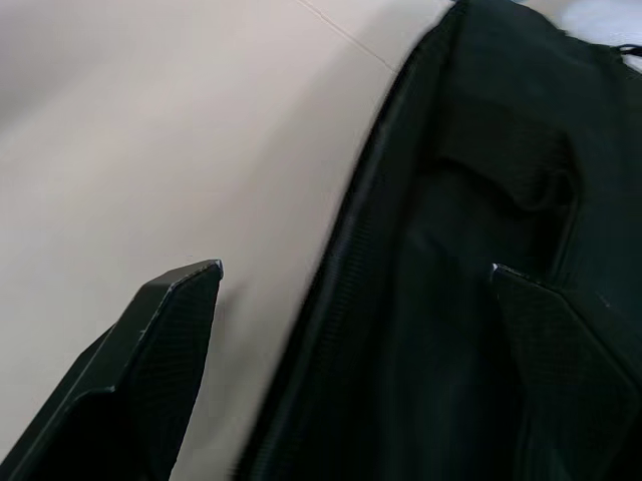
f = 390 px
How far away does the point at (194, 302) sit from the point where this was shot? The depth is 8.0 centimeters.
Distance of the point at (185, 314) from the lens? The point at (185, 314) sits about 7.5 centimeters away.
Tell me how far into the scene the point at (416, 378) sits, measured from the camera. I'd say 9.9 centimeters.
